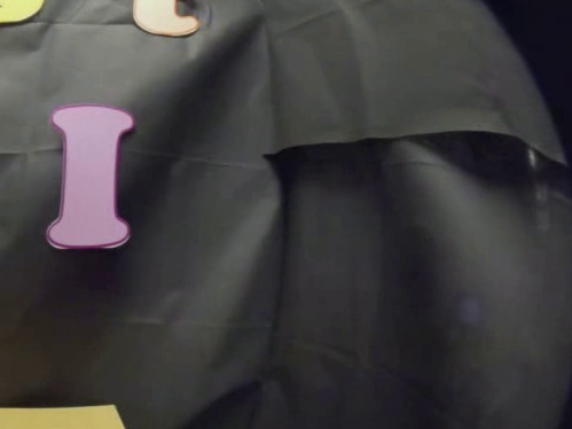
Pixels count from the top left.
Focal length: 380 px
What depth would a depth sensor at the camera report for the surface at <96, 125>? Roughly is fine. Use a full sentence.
The camera sees the surface at <96, 125> at a depth of 677 millimeters.

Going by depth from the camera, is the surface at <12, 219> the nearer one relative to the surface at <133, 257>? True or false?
True.

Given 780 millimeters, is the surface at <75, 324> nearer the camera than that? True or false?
True.

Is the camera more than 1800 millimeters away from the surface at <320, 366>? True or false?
False.

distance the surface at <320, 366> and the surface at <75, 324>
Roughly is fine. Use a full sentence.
The segment joining the surface at <320, 366> and the surface at <75, 324> has a length of 516 millimeters.

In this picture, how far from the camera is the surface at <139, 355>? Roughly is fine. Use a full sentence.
The z-distance from the camera to the surface at <139, 355> is 685 millimeters.

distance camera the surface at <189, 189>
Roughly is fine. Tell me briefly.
The surface at <189, 189> is at a depth of 784 millimeters.

